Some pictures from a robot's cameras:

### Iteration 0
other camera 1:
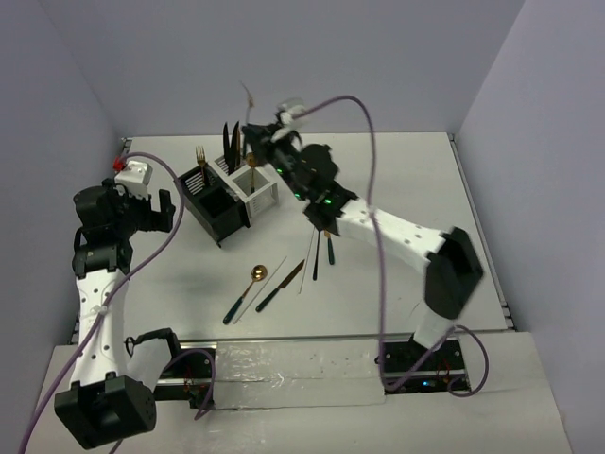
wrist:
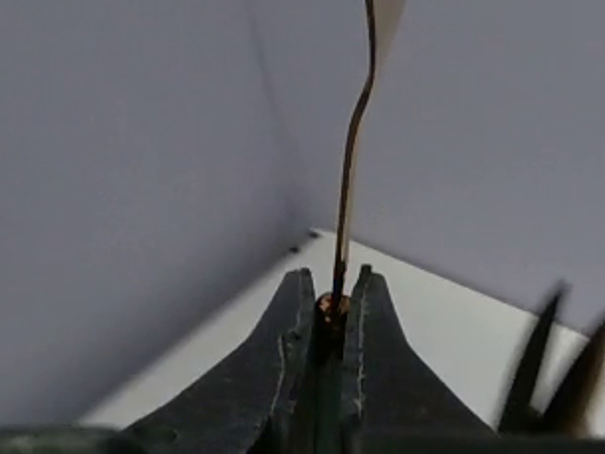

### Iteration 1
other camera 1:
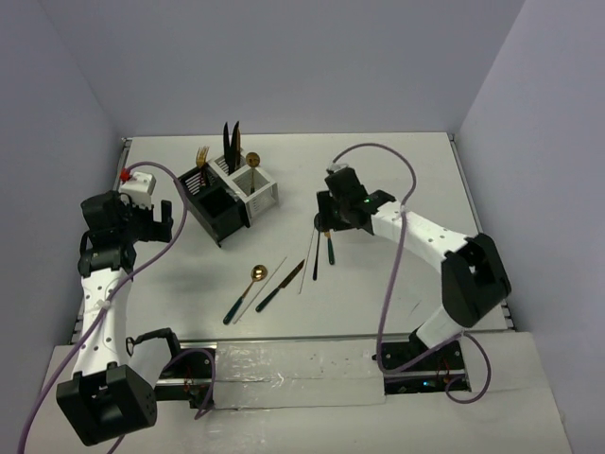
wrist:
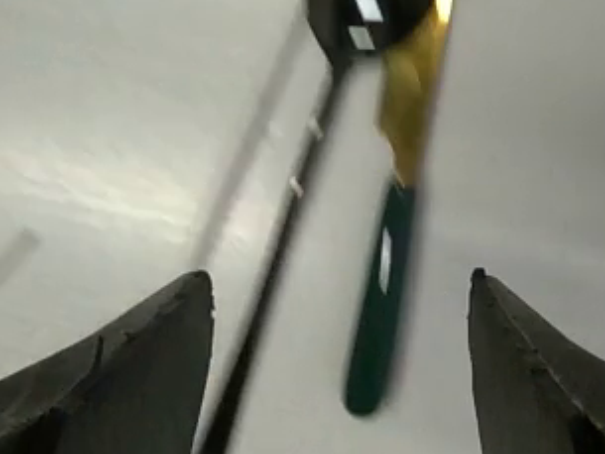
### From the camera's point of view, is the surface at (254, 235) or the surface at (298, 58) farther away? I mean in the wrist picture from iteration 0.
the surface at (254, 235)

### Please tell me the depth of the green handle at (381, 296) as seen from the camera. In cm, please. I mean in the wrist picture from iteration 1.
25.2 centimeters

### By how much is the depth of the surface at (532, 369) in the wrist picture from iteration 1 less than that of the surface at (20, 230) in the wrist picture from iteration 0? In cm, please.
56.9 centimeters

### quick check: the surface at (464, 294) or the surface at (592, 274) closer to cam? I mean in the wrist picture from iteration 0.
the surface at (592, 274)

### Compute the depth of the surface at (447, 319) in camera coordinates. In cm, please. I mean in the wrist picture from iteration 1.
25.4 centimeters

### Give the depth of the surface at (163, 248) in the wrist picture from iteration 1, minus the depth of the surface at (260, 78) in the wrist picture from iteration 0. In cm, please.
-51.3 centimeters

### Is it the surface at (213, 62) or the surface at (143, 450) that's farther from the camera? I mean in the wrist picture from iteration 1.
the surface at (213, 62)

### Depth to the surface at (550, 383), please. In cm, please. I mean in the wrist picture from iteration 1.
8.9 centimeters

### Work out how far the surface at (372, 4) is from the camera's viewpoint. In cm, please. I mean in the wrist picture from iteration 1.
21.8 centimeters

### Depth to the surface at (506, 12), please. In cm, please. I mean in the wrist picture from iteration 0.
52.8 centimeters

